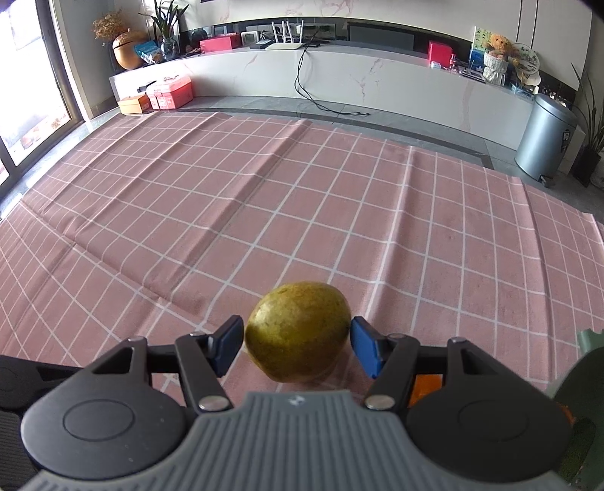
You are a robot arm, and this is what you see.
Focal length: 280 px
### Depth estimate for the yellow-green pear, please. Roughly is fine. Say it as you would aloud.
Six inches

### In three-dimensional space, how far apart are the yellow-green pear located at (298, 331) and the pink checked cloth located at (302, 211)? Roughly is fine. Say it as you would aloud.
Seven inches

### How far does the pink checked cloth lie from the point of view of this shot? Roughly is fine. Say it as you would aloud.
Eleven inches

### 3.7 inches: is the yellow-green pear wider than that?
Nope

